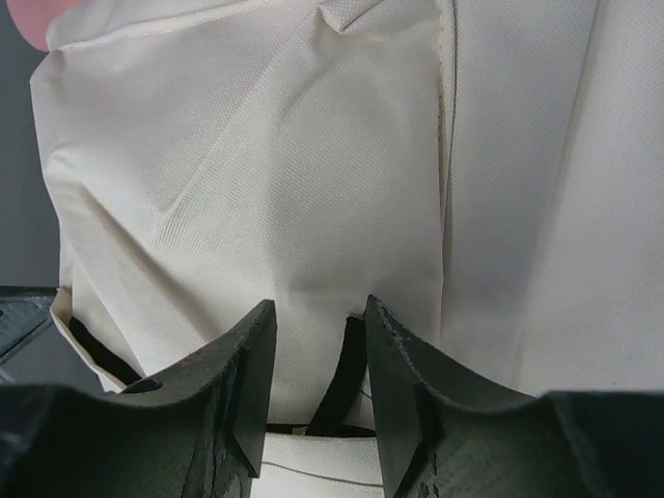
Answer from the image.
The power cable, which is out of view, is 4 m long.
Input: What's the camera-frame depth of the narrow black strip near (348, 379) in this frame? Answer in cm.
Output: 15.2
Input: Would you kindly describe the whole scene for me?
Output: Creased, off-white fabric fills most of the view, with seams running across it and black material showing near the bottom. Two dark gripper fingers come in from the lower edge. A dark grey surface is visible on the left, along with a bit of something pink in the top left corner.
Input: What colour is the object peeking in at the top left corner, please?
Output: It is pink.
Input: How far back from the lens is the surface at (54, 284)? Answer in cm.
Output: 44.7
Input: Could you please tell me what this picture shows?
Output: It shows a close-up of off-white woven fabric with folds and seams, with two dark gripper fingers reaching in from the bottom edge.
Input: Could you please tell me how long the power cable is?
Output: The power cable is 4 m long.
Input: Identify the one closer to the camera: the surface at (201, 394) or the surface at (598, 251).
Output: surface at (201, 394)
